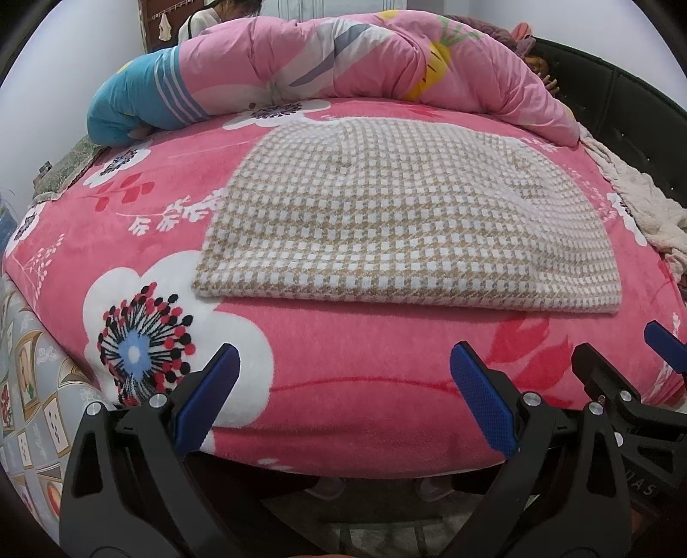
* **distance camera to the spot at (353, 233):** 0.220 m.
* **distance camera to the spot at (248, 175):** 0.240 m.
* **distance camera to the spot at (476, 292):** 0.177 m.
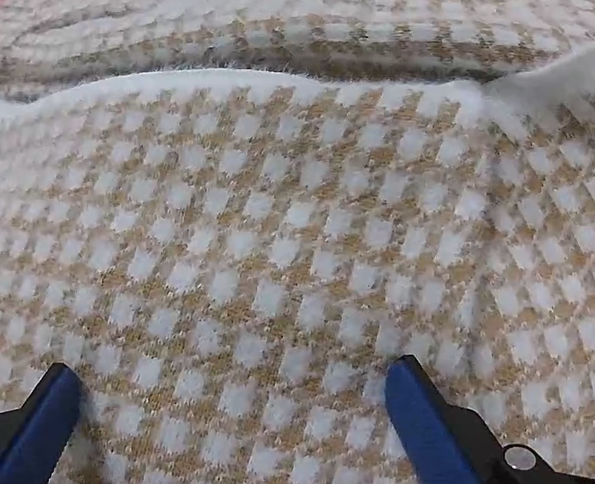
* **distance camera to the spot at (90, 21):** 0.198 m.
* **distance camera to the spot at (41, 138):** 0.157 m.
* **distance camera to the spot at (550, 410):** 0.093 m.
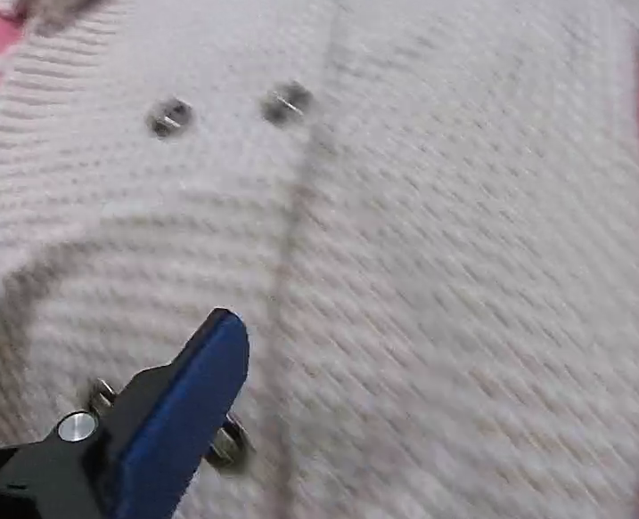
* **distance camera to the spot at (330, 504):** 0.217 m.
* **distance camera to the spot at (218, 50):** 0.344 m.
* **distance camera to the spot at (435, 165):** 0.264 m.
